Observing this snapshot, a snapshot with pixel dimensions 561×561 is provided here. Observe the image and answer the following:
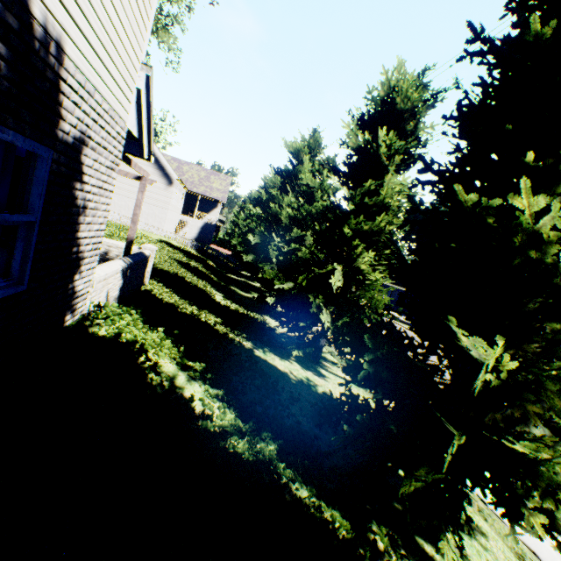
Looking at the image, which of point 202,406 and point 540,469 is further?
point 202,406

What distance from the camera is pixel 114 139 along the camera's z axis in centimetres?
450

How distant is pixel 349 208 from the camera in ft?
29.6

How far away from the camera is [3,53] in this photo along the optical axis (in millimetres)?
2166

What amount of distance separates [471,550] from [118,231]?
77.5ft

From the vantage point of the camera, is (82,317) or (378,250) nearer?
(82,317)

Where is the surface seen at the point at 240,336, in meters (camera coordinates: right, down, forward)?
(-1.36, 1.89, 9.55)

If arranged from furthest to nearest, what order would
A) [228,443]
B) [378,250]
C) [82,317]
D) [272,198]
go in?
[272,198] → [378,250] → [82,317] → [228,443]

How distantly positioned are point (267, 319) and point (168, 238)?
16.8 m

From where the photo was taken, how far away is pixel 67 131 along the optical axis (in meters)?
3.23

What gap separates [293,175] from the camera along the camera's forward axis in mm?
19172

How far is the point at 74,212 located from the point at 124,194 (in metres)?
28.1

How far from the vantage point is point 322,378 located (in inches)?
365

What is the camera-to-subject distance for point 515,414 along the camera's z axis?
340 centimetres

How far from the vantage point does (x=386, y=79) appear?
27.1 feet

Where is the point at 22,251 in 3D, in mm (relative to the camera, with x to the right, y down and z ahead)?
(-2820, -321, 3064)

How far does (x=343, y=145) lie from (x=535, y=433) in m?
9.50

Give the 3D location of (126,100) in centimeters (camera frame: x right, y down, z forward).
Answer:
(-250, -293, 456)

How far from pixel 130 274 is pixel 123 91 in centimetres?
454

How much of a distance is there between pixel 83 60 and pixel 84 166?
1214mm

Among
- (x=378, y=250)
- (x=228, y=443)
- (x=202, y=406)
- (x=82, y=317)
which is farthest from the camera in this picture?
(x=378, y=250)

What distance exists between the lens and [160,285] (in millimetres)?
11789

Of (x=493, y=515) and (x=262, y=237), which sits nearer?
(x=493, y=515)
